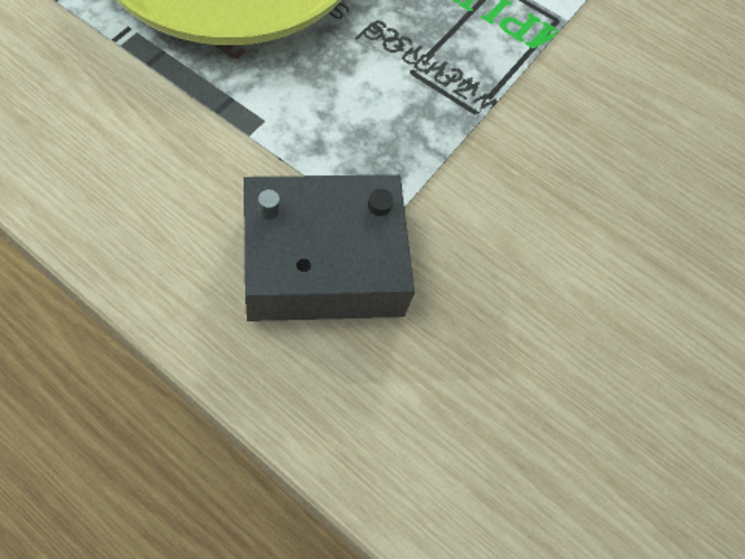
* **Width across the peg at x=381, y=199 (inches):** 0.5 inches
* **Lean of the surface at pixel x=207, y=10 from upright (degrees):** 90 degrees
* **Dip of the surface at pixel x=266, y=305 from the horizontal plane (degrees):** 90 degrees
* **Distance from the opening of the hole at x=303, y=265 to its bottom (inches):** 0.4 inches
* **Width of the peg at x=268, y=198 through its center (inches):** 0.4 inches
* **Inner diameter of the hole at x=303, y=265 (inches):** 0.3 inches
